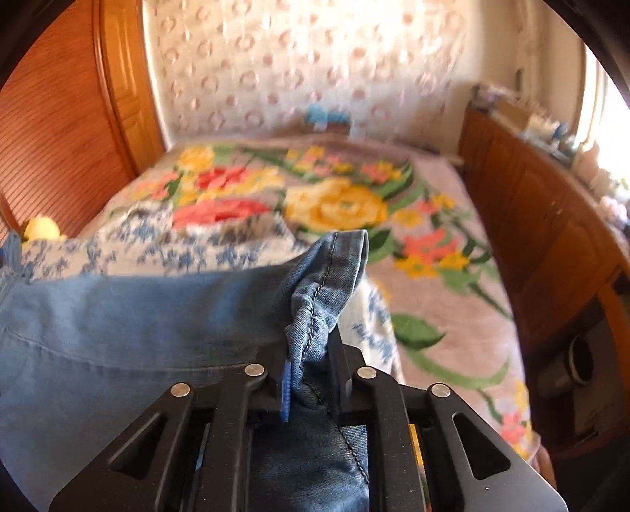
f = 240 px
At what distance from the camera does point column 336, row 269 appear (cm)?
13

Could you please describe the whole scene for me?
A black two-fingered gripper is pinching a piece of blue denim clothing above a bed in a bright room. The bed has a floral cover, with a white and blue patterned cloth lying on it. Wooden furniture stands on both sides, and a pale patterned wall or curtain is behind the bed.

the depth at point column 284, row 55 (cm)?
119

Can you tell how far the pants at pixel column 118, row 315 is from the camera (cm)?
13

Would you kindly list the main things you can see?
I can see a black gripper, a blue denim garment, a white and blue patterned cloth, a bed with a floral cover, wooden furniture and a small yellow object.

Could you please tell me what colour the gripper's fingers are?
Black, with silver-coloured screws

